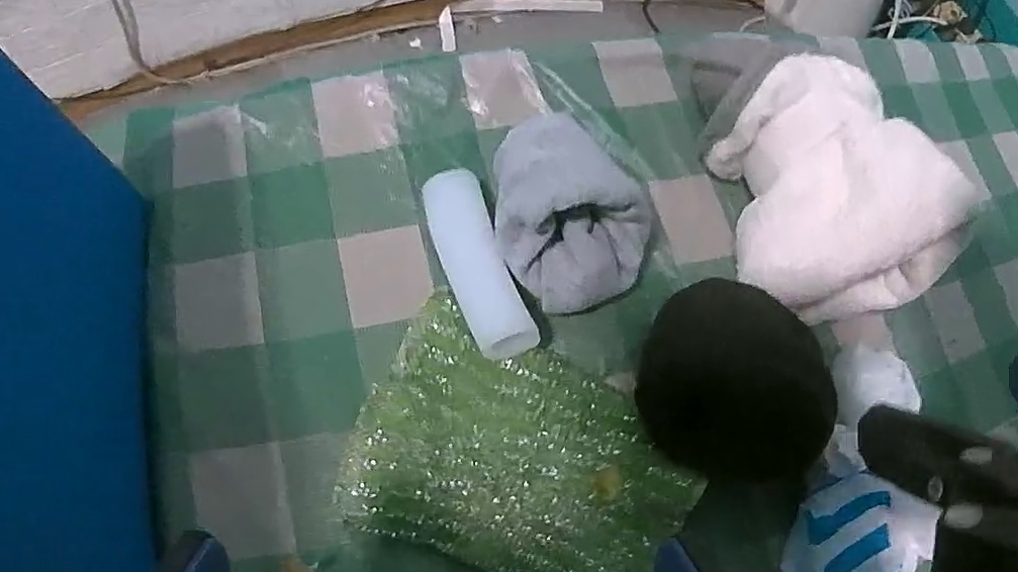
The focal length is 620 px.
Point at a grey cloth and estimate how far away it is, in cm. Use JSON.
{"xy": [573, 222], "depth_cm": 18.9}
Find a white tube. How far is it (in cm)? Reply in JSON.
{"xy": [500, 322], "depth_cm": 18.9}
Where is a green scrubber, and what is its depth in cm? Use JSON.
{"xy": [523, 469], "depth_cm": 18.1}
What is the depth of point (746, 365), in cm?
16.0
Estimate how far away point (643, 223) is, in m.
0.190
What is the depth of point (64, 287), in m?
0.152
